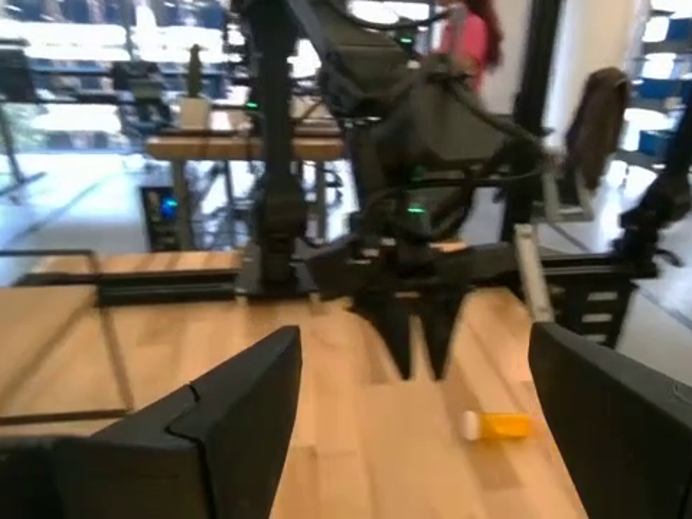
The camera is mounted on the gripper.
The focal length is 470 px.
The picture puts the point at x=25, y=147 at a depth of 3.57m.
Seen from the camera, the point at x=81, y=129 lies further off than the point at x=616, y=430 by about 3.47m.
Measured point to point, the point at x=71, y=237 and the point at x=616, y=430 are 3.27m apart.
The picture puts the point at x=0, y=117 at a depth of 3.49m.
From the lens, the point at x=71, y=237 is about 2.87m away.
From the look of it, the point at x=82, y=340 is 0.60m from the camera.
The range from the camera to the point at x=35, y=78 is 3.32m.
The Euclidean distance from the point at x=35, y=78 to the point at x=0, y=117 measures 0.45m.
